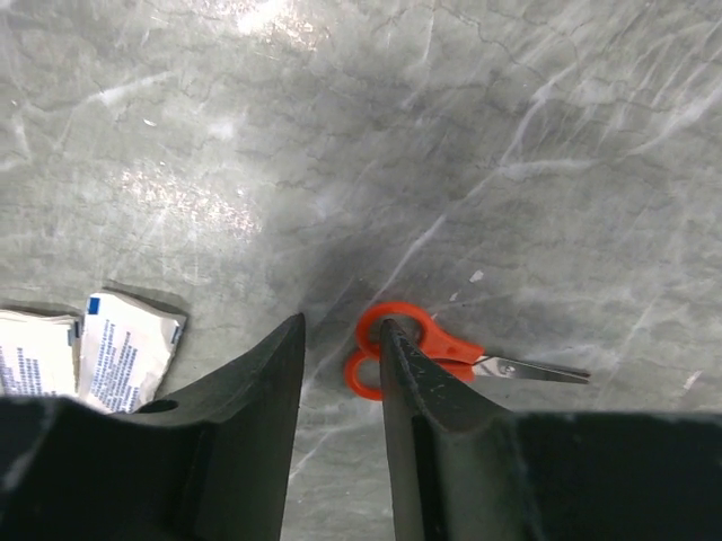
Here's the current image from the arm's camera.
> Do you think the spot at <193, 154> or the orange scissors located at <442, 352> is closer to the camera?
The spot at <193, 154>
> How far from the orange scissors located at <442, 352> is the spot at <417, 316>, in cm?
~1.7 cm
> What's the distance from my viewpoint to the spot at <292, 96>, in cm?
~12.4 cm
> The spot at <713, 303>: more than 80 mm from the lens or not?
Yes
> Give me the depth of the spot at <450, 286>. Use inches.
~5.9 in
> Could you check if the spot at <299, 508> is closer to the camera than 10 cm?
No
